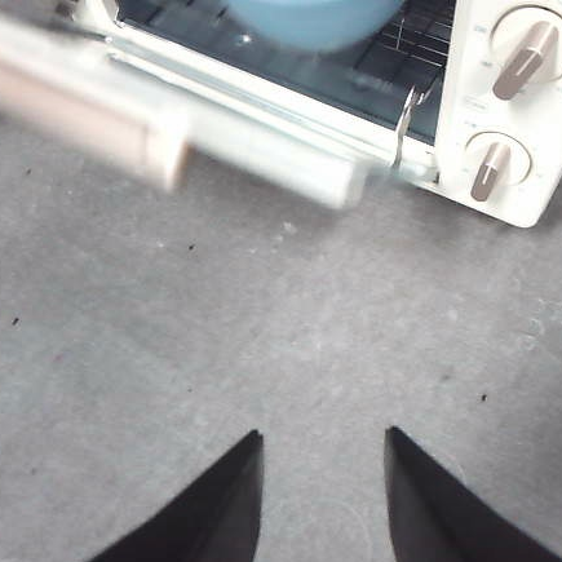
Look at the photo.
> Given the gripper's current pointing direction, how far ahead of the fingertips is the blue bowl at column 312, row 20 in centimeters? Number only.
21.1
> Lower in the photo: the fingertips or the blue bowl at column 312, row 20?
the fingertips
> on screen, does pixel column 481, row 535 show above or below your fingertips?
below
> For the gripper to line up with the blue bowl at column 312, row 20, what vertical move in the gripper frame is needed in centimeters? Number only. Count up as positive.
+10.0
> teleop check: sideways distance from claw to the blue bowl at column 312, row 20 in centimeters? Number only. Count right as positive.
-0.5
